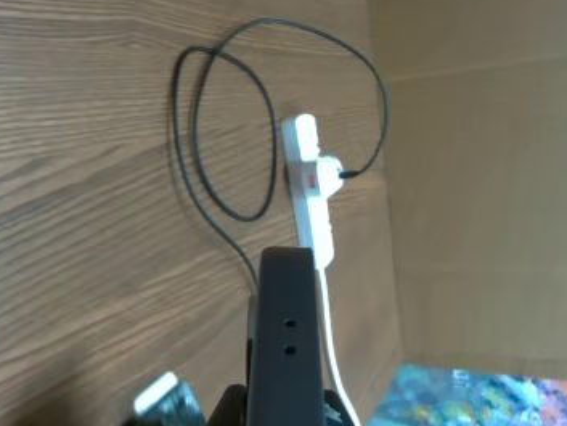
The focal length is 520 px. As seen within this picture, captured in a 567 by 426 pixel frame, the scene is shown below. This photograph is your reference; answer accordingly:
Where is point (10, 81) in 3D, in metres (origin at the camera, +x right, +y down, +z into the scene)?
(-0.182, -0.088, 0.352)

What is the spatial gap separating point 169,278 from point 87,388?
0.121m

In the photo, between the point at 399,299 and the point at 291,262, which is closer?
the point at 291,262

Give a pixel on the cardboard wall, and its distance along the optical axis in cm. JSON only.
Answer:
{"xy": [514, 147], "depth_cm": 91.8}

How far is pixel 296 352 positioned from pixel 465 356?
104.9 cm

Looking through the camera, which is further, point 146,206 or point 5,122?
point 146,206

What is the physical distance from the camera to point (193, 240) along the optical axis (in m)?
0.512

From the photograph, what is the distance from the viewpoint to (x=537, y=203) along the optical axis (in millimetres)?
918

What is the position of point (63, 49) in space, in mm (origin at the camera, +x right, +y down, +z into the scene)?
(-163, -121, 390)

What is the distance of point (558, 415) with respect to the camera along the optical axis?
98.0 cm

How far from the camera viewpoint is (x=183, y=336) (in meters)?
0.494

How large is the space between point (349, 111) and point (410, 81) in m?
0.176

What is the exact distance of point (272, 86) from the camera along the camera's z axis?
66.4 cm

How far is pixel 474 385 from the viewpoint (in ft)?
3.419

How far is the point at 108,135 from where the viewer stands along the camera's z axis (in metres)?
0.423

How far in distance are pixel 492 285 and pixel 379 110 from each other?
0.401 metres

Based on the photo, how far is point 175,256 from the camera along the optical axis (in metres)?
0.490

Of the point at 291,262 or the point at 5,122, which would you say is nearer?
the point at 291,262
